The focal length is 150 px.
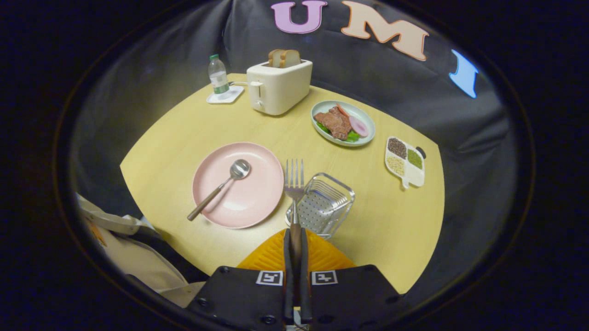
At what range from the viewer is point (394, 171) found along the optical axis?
0.336 meters

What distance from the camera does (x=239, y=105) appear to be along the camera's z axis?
0.457m

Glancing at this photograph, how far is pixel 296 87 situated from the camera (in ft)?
1.250

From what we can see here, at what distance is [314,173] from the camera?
34.7 cm

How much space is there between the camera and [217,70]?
1.125ft

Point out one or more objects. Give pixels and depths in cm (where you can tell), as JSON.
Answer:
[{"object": "matching spoon", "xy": [221, 187], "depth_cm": 27.8}, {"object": "wooden-handled steel fork", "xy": [295, 181]}, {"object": "round pink plate", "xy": [257, 202], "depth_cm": 29.5}, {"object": "silver wire cutlery holder", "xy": [322, 204]}]

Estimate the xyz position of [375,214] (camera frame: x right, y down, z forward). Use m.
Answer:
(0.180, 0.112, 0.301)

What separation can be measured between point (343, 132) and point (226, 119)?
1.171ft

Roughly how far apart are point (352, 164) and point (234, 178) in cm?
28.4

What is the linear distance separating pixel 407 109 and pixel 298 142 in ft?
1.729

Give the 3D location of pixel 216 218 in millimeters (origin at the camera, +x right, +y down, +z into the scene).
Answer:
(-162, 109, 259)

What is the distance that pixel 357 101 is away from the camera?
515 millimetres

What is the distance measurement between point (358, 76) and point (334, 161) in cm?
47.8

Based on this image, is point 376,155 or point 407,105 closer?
point 376,155

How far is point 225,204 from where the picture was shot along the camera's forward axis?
0.947ft

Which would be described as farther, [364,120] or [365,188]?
[364,120]

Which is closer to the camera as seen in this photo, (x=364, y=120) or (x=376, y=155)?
(x=376, y=155)

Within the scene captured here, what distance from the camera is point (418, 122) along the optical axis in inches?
18.63
